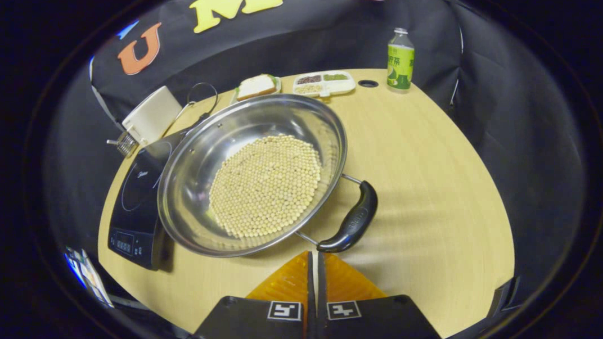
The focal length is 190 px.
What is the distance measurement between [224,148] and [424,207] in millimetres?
346

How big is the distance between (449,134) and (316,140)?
10.33 inches

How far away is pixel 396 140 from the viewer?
273 mm

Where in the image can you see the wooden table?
(429,162)

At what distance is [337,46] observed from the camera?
54.6 centimetres

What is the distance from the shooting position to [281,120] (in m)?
0.306

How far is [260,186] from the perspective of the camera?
256mm

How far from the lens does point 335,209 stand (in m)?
0.221

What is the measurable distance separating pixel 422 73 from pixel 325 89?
0.545 m

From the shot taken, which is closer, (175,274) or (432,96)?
(175,274)

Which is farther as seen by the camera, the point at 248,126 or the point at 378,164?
the point at 248,126

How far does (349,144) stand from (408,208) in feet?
0.497

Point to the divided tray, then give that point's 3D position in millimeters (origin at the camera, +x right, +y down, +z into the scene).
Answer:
[323, 83], at (55, -264, 433)

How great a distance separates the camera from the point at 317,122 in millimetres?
259

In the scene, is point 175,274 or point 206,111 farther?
point 206,111

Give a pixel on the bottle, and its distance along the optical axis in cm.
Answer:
(400, 60), 29.1 cm

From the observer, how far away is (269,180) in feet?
0.846

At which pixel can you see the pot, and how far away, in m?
[252, 173], 0.275 m

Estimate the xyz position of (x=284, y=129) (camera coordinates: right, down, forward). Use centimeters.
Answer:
(-2.9, -7.9, 30.8)

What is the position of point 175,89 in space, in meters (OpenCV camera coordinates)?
(-0.602, -0.445, 0.623)

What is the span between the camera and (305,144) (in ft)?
0.925
